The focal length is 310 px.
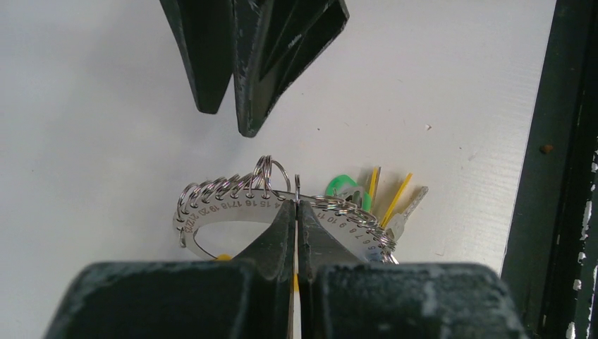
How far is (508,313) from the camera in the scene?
3.1 centimetres

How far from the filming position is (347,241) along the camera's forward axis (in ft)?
0.575

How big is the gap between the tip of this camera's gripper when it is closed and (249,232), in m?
0.103

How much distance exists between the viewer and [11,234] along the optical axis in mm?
278

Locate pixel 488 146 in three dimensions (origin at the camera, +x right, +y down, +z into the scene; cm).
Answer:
(14.0, -1.9, 22.6)

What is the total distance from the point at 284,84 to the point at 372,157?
10.7cm

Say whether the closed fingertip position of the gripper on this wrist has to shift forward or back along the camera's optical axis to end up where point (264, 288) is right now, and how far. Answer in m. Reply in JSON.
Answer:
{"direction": "back", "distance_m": 0.106}

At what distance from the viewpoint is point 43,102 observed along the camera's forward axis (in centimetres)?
31.4

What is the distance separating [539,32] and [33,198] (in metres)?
0.468

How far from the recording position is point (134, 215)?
261 mm

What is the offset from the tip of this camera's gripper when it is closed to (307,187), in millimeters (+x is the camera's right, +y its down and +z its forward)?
(7, -5, 92)

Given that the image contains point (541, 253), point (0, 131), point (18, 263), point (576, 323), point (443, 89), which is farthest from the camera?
point (0, 131)

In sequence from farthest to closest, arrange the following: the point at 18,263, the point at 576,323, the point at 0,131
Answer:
the point at 0,131 > the point at 18,263 > the point at 576,323

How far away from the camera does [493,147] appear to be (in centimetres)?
22.5

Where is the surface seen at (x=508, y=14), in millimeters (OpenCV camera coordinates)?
(173, -132, 252)

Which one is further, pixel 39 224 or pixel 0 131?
pixel 0 131

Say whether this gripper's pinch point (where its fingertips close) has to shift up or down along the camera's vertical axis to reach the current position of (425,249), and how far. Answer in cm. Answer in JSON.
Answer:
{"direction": "down", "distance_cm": 3.8}

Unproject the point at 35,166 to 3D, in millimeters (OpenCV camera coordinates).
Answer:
(-260, -6, 294)

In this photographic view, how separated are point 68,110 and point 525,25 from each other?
0.429 m

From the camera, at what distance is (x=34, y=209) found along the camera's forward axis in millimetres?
281

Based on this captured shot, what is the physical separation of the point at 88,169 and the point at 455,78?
0.335m

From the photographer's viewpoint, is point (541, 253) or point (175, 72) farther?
point (175, 72)

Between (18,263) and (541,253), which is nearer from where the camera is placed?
(541,253)

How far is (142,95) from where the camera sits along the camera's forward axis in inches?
11.60

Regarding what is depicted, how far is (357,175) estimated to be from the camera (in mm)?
237

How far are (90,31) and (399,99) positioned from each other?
1.103 ft

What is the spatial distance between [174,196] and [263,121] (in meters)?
0.139
